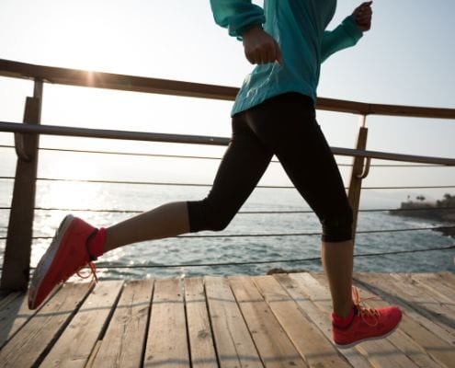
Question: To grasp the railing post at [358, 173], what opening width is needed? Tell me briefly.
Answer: Probably around 0.3 feet.

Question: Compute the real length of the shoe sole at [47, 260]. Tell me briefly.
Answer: It's about 1.0 feet long.

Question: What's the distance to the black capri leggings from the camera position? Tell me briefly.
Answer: Around 4.9 feet.

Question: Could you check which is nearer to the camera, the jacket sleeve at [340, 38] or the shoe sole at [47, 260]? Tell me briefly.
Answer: The shoe sole.

